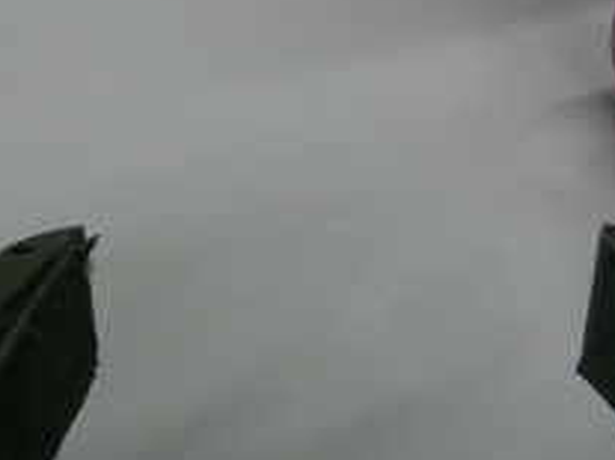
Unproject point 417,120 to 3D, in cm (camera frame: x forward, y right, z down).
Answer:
(19.1, 3.2, -3.3)

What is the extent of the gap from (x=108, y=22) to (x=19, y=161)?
0.206ft

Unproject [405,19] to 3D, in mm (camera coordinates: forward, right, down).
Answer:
(220, 33, -73)

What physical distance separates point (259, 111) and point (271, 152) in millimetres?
16

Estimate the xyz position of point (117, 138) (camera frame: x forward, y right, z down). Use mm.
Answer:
(172, -52, -25)

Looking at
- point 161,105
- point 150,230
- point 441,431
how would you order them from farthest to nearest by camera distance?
point 161,105
point 150,230
point 441,431

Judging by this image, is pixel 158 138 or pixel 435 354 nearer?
pixel 435 354

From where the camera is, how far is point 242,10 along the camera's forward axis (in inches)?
8.40

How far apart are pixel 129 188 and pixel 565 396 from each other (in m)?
0.114

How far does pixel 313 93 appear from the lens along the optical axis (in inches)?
7.58

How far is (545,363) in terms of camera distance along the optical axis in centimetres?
14.7

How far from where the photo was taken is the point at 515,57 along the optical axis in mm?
214

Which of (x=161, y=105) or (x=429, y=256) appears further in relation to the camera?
(x=161, y=105)

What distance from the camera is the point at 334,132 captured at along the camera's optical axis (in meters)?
0.184

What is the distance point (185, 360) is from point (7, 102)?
0.306 feet

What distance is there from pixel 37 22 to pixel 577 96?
173mm

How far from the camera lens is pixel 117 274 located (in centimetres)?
14.8

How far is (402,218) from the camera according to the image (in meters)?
0.168

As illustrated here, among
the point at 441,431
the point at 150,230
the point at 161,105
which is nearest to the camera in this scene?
the point at 441,431

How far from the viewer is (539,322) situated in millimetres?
154

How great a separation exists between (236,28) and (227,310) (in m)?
0.104

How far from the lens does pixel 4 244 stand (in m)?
0.149

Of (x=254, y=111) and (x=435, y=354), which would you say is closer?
(x=435, y=354)
